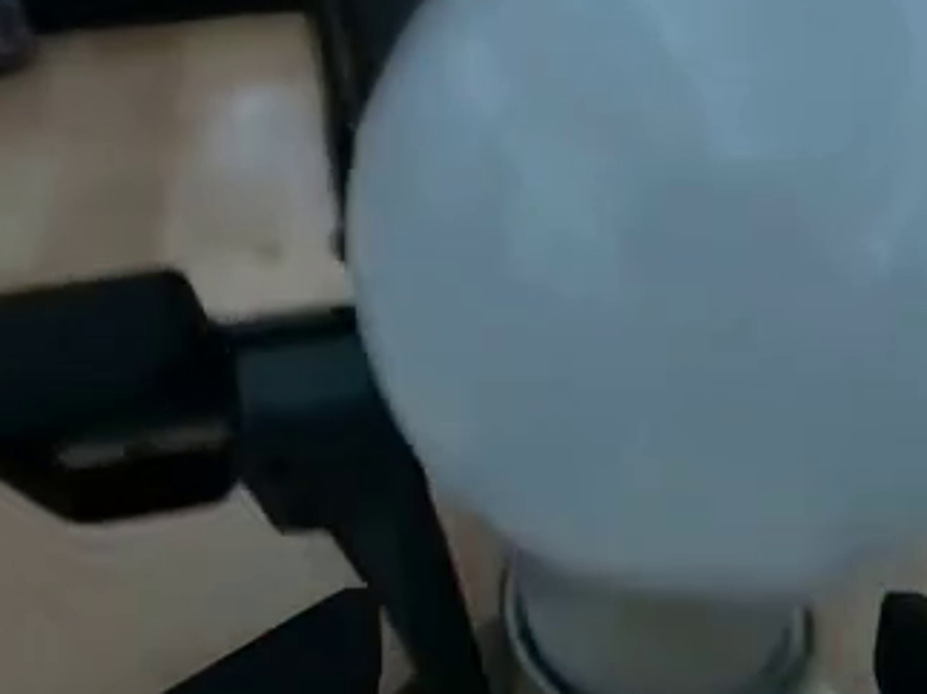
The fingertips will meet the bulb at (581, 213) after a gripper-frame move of 7mm left, 49mm up and 30mm back.
